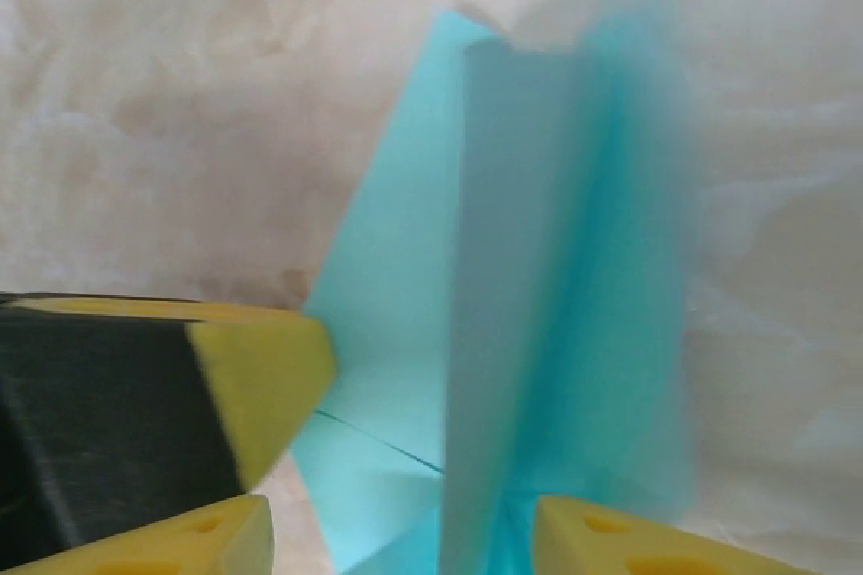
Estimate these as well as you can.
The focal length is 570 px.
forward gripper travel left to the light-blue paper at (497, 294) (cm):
4.9
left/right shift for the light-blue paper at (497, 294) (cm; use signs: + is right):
2.2
